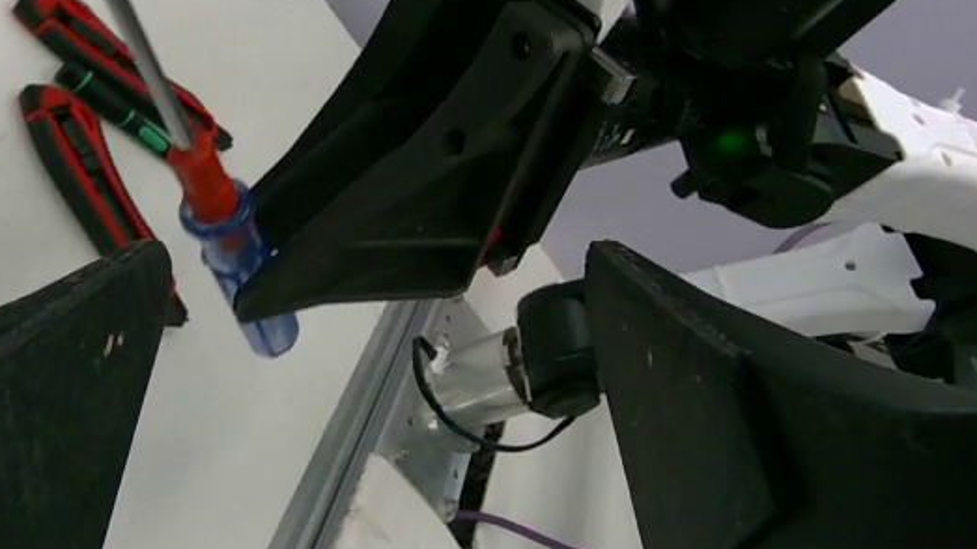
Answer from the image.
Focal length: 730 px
left or right from the gripper to the screwdriver at (217, 202) = left
forward gap from the fingertips along the tool axis to the screwdriver at (217, 202) = 0.04 m
